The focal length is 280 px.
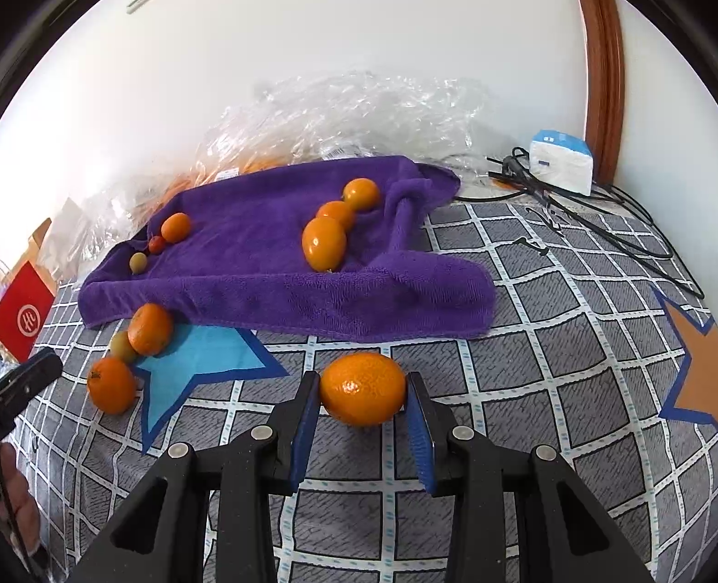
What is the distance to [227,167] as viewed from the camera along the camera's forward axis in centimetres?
37.1

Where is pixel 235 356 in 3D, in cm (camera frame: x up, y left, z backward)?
(-4.0, 7.8, -16.2)

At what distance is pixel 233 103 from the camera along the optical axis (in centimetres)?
37.3

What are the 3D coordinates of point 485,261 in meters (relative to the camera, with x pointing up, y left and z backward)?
(0.023, -0.092, -0.191)

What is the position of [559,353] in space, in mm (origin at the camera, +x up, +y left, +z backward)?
(-33, -111, -124)

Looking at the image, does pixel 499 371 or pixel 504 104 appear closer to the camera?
pixel 499 371

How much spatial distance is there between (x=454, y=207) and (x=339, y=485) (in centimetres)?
24.0

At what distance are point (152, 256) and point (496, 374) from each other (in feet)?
1.20

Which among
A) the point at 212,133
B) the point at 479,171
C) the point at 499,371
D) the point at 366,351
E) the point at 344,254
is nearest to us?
the point at 499,371

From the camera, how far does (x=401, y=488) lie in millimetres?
96

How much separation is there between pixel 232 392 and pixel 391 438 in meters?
0.09

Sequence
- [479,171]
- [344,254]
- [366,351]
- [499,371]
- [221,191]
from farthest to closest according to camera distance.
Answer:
[221,191]
[479,171]
[344,254]
[366,351]
[499,371]

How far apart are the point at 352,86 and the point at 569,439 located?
18.28 inches

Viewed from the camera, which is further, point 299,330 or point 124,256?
point 124,256

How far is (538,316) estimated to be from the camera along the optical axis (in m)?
0.14

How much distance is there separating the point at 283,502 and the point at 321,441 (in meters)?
0.04

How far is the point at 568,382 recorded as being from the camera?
0.11m

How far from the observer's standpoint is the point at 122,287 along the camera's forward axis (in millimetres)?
185

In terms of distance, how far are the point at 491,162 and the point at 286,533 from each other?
43.5 cm

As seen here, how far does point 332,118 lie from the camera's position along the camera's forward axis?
348 mm

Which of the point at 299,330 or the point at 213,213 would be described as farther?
the point at 213,213

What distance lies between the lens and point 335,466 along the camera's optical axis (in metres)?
0.11

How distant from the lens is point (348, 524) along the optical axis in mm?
86
